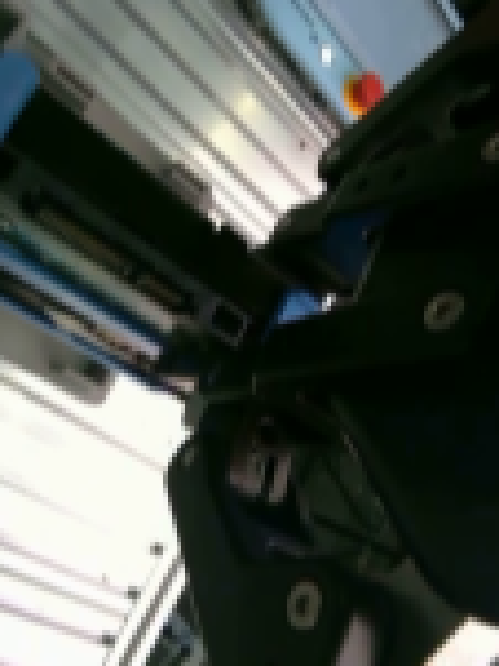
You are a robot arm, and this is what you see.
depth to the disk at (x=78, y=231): 4.2 in
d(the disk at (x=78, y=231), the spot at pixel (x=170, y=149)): 13.7 in
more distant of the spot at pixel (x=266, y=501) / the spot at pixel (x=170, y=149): the spot at pixel (x=170, y=149)
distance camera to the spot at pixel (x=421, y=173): 3.3 in
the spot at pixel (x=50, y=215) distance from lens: 4.1 in
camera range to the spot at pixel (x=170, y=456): 16.6 in
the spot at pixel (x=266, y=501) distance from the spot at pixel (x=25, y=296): 4.8 in
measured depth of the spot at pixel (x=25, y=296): 6.9 in
